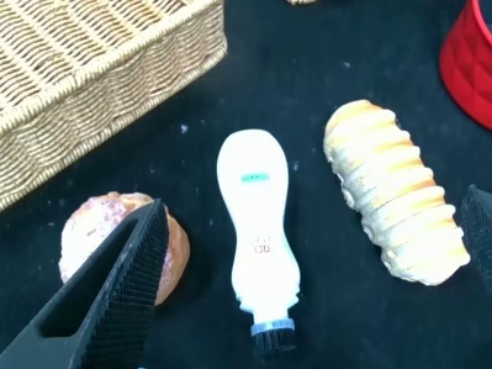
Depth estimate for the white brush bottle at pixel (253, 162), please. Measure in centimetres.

26.7

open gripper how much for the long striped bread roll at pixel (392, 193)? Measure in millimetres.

58

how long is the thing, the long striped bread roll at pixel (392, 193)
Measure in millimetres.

144

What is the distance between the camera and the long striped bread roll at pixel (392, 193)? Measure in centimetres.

27.0

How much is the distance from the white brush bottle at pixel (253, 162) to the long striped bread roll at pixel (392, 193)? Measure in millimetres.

96

